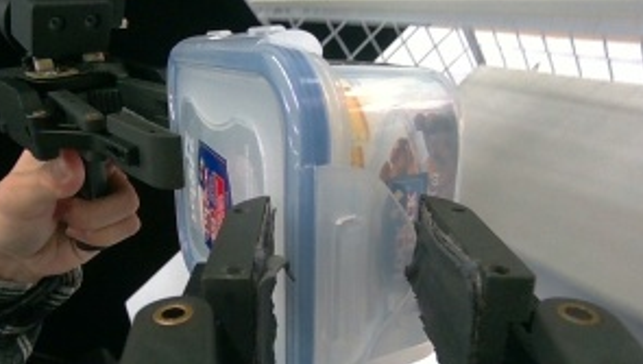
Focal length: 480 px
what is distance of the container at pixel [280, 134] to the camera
Roughly 97 mm from the viewpoint.
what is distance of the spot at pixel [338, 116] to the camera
Roughly 93 mm from the viewpoint.
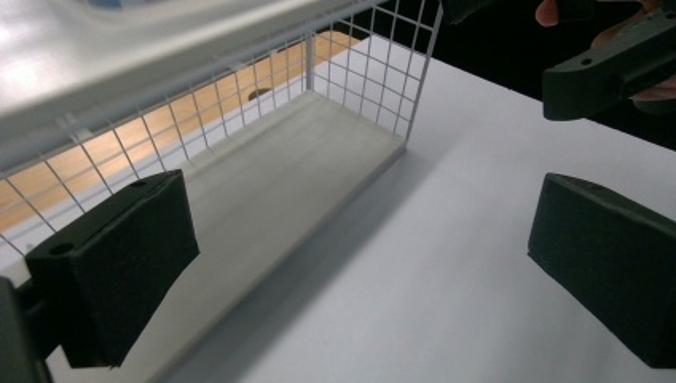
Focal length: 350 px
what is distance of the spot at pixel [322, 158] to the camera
Roughly 371 mm from the viewpoint.
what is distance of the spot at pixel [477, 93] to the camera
Roughly 513 mm from the viewpoint.
